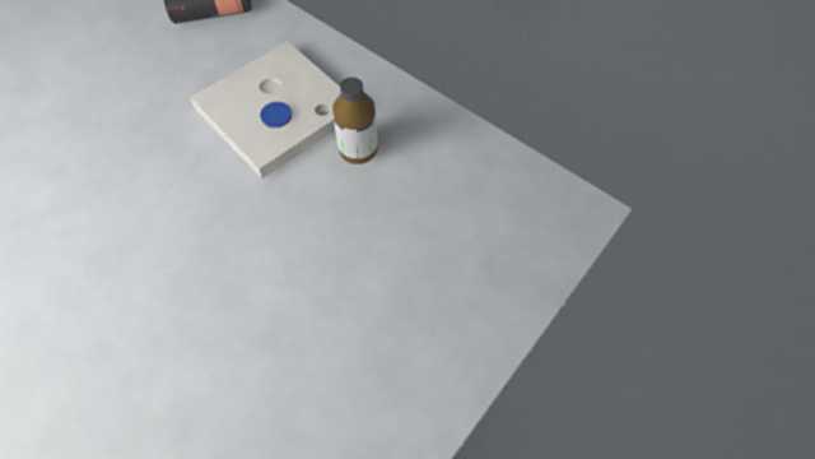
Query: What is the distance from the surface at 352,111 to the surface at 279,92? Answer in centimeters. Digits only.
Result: 18.0
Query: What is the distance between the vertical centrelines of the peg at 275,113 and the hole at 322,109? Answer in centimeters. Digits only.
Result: 6.8
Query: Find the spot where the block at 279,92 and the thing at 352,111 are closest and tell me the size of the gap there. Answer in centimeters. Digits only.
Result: 2.2
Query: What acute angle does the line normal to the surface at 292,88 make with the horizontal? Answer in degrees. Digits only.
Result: 90
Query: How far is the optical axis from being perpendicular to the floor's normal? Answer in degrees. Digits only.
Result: 60
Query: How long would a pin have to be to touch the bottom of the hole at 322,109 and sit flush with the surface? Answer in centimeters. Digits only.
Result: 1.7
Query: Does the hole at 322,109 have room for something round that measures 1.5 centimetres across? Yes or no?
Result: Yes.
